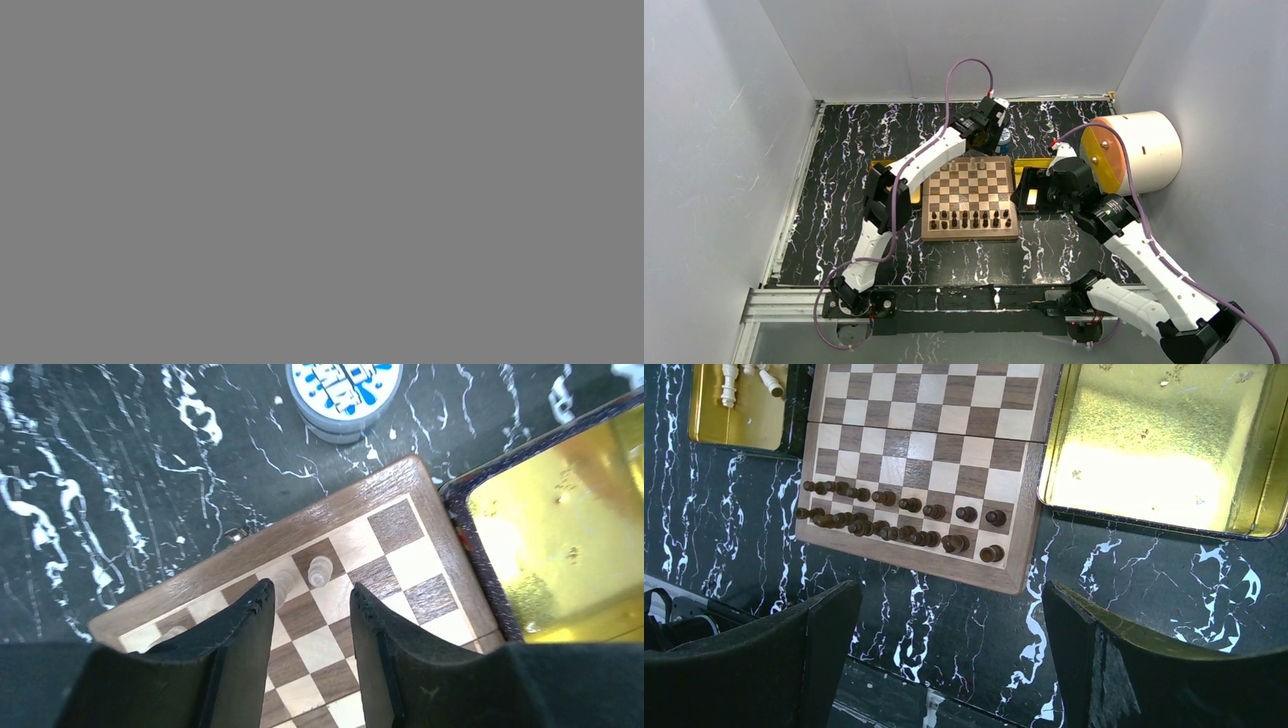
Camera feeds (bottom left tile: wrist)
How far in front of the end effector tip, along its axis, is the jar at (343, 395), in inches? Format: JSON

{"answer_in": 3.8}

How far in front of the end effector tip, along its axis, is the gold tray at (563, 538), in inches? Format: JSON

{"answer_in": 3.2}

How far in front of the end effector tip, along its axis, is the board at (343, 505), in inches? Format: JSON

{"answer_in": 3.6}

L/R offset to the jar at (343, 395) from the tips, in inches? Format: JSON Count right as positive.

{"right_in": 0.7}

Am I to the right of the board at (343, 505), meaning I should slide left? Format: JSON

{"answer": false}

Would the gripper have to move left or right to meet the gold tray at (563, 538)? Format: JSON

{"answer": "right"}

